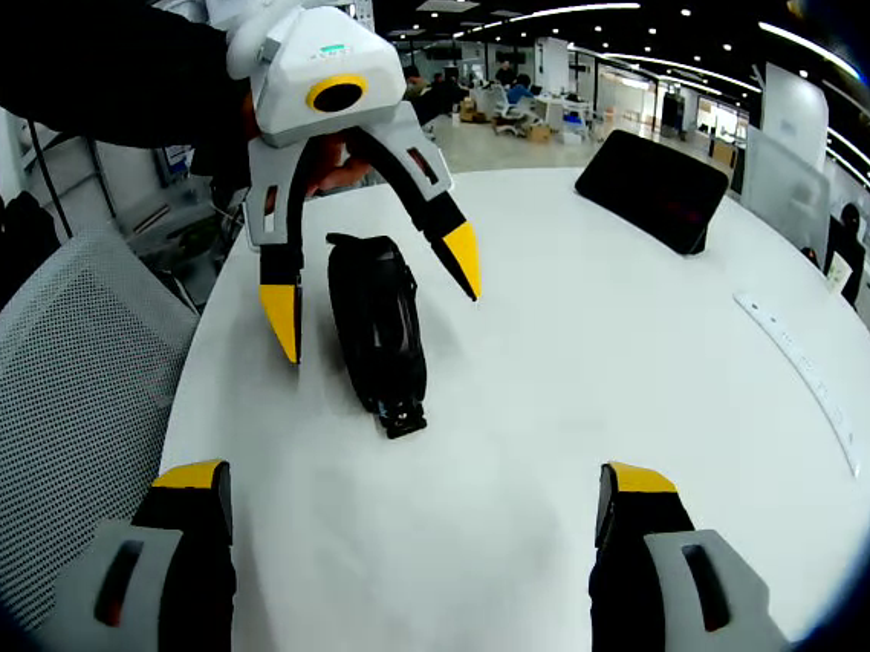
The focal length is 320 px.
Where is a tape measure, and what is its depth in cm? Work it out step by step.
Location: (376, 319)
Edges: (367, 239), (390, 438)
Span in pixels = sqrt((390 - 367)^2 + (438 - 239)^2) = 200 px
Real span: about 12.0 cm
Depth = focal length * real span / span in pixels = 320 * 12.0 / 200 = 19.2 cm
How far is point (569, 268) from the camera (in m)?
0.293
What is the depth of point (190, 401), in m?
0.206
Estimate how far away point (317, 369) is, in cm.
22.8
